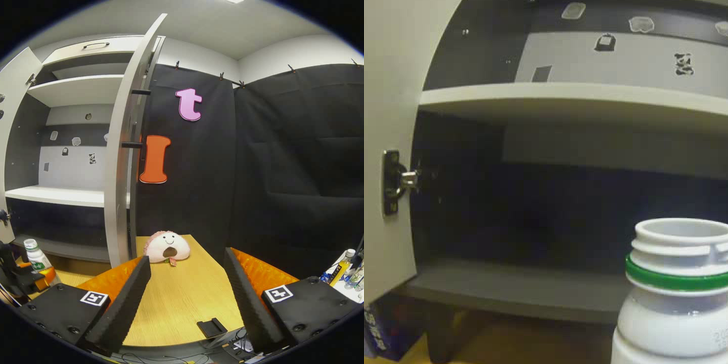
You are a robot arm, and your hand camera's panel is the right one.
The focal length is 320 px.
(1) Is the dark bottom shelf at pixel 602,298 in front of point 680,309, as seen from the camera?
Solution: no
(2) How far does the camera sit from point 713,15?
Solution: Around 47.3 centimeters.
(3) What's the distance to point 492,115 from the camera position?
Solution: Approximately 37.2 centimeters.
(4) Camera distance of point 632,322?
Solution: I'd estimate 7.9 centimeters.
